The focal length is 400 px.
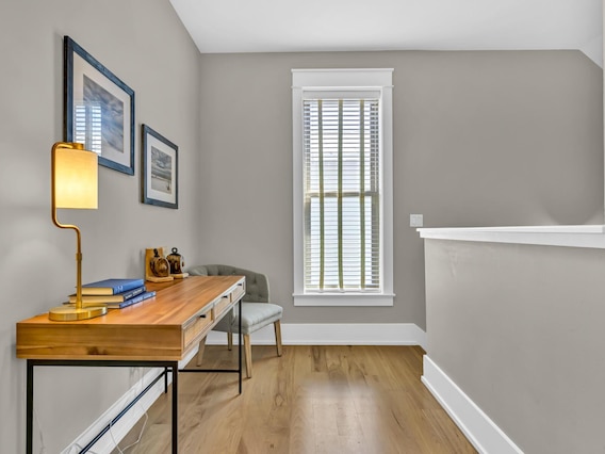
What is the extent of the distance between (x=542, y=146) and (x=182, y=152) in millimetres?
3243

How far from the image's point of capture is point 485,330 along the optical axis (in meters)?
1.94

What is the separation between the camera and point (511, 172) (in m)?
3.74

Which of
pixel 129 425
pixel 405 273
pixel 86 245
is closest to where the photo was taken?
pixel 86 245

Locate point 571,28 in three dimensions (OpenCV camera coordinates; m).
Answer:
(2.26, -1.67, 3.40)

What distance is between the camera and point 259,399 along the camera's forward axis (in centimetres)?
249

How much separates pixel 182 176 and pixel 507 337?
8.31ft

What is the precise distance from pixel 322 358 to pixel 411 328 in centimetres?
96

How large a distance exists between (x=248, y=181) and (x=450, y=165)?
1.88 metres

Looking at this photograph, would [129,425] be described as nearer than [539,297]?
No

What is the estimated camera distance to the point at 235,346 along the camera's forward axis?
3562mm

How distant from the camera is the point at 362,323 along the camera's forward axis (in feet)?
12.2

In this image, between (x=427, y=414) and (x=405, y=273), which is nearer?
(x=427, y=414)

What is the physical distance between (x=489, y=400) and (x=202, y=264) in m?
2.56

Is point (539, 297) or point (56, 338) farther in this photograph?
point (539, 297)

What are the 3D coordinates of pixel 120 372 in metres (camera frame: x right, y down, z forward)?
(-0.97, 0.77, 2.11)

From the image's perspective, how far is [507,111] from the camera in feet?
12.3

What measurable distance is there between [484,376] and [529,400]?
0.37m

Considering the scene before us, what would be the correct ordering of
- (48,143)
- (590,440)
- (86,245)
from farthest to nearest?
1. (86,245)
2. (48,143)
3. (590,440)

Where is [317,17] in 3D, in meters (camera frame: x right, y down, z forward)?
(0.12, -1.65, 3.14)

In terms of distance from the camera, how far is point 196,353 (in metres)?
3.37

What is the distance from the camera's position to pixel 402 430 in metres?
2.13

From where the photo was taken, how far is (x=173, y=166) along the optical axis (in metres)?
2.93
